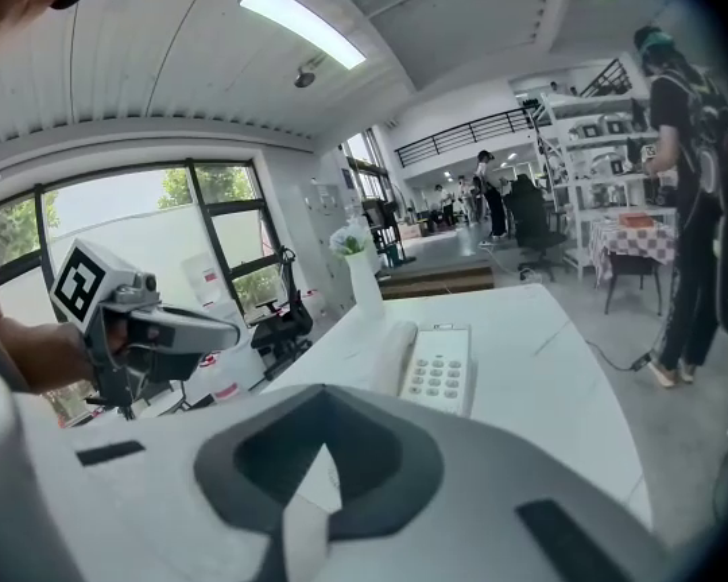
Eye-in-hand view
Query: How far back from the lens is the keypad located at (438,372)? Spell it out.
Result: thirty-four centimetres
Query: How much is the distance from the keypad located at (438,372) to the point at (248,344)? Spell it out.
Result: one hundred eighty-two centimetres
Query: From the point at (283,152), how far is the point at (445,350)? Spell it out.
Result: three hundred forty-four centimetres
Query: Please give distance of the point at (361,175) from the point at (498,271). Spell it out.
Result: three hundred sixty-nine centimetres
Query: how about the point at (248,344), is it farther than 80 centimetres from the camera
Yes or no?
Result: yes
Query: which one closer to camera, the point at (309,380) or the point at (361,175)?
Result: the point at (309,380)
